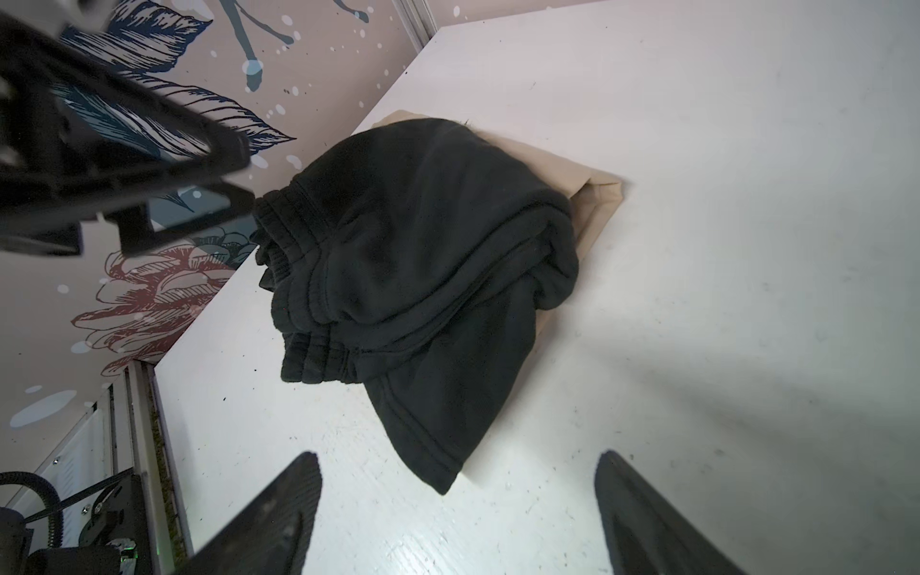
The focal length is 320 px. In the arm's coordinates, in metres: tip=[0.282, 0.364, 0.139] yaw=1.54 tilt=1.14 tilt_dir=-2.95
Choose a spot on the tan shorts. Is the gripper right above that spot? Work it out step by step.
Tan shorts: pixel (599, 204)
Going straight down, the gripper lands at: (551, 495)
Gap right in the picture ≈ 0.075 m
Gap up in the picture ≈ 0.189 m
Picture right, in the arm's axes = (cos(yaw), sin(yaw)) = (cos(1.54), sin(1.54)) = (0.031, 1.000)
Picture up, in the arm's axes = (-sin(yaw), cos(yaw)) = (-1.000, 0.031)
Move = gap right × picture right + gap up × picture up = 0.075 × (0.031, 1.000) + 0.189 × (-1.000, 0.031) = (-0.187, 0.081) m
Goal = tip + move = (0.282, 0.364) + (-0.187, 0.081) = (0.095, 0.445) m
Distance to move = √((-0.187)² + 0.081²) = 0.204 m
Lined up (within 0.02 m)? 0.204 ≥ 0.02, so no
